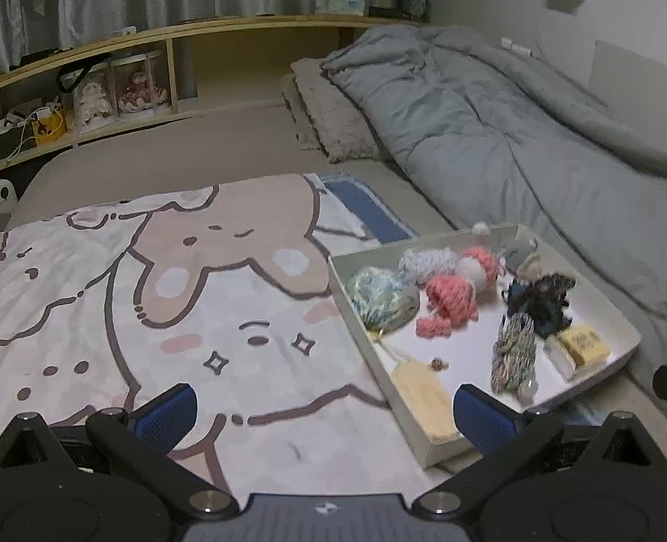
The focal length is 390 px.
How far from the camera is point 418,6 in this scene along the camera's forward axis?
1.245 m

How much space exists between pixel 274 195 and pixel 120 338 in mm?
374

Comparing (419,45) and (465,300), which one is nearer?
(465,300)

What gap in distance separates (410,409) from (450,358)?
11.1cm

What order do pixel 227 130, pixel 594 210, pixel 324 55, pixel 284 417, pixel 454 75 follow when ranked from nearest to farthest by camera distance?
pixel 284 417 → pixel 594 210 → pixel 454 75 → pixel 227 130 → pixel 324 55

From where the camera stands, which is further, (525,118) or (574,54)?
(574,54)

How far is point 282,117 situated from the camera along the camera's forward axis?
1.095m

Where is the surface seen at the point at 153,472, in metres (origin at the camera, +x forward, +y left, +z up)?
(0.064, 0.036, -0.039)

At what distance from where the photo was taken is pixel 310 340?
0.433m

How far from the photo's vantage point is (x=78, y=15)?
94.2cm

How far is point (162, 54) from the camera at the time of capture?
979mm

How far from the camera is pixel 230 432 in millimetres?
330

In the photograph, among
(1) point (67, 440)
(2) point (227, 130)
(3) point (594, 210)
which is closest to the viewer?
(1) point (67, 440)

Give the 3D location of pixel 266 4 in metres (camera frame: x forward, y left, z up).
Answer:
(1.178, 0.238, 0.989)

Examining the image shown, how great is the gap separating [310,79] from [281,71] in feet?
1.438

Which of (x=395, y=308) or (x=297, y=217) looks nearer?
(x=395, y=308)

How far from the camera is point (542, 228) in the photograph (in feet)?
1.762

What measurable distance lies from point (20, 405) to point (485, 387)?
0.514m

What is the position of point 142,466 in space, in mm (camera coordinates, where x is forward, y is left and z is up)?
(65, 39, -39)

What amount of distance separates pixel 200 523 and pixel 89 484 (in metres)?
0.023

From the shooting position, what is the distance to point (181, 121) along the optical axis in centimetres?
106.2

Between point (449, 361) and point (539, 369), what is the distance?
0.357 ft

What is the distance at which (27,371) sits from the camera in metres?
0.347
